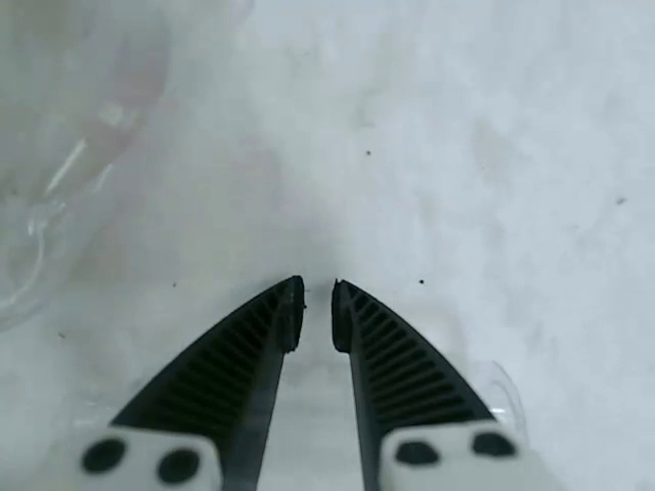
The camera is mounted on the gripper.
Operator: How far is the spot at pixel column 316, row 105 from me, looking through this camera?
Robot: Roughly 13.6 cm.
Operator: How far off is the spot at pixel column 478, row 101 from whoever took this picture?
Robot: Somewhere near 13.7 cm.
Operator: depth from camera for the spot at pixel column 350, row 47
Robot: Somewhere near 13.2 cm.
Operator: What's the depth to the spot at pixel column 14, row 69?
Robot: The depth is 12.7 cm.
